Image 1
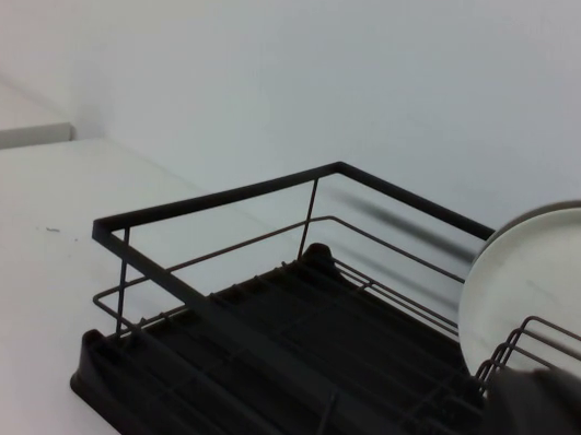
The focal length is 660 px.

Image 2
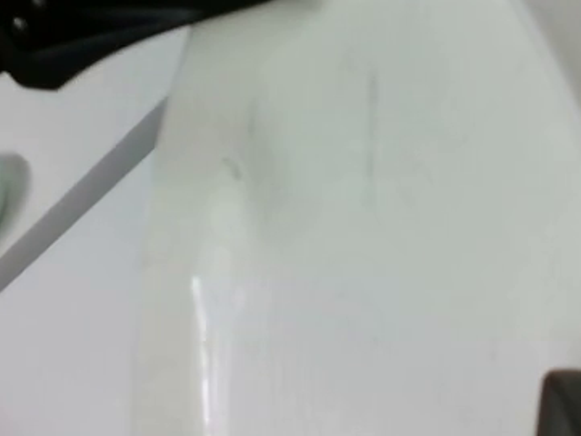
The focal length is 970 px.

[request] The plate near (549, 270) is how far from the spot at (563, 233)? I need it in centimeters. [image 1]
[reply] 3.1
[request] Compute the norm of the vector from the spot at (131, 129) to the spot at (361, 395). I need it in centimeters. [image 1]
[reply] 49.0
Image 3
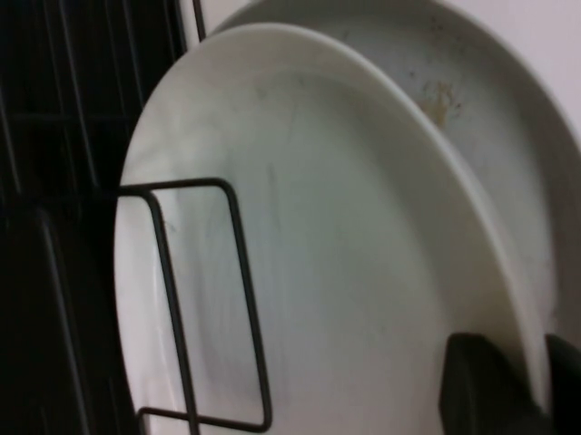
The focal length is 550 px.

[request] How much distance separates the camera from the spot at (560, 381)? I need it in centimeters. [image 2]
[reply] 11.3
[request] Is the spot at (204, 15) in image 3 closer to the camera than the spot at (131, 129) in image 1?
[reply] yes
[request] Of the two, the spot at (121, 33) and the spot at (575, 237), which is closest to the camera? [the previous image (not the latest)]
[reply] spot at (575, 237)
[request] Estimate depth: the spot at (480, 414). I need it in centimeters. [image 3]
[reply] 8.3
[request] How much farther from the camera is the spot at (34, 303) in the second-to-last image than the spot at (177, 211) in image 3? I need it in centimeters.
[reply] 40.9
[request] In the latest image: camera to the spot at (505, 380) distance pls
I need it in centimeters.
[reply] 9.4
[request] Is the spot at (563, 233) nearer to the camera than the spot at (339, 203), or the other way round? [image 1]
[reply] spot at (563, 233)
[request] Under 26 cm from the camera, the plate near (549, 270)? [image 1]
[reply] no
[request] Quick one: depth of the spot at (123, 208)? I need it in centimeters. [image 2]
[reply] 63.8
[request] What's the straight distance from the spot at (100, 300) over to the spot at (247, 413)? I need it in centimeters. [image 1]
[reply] 16.8
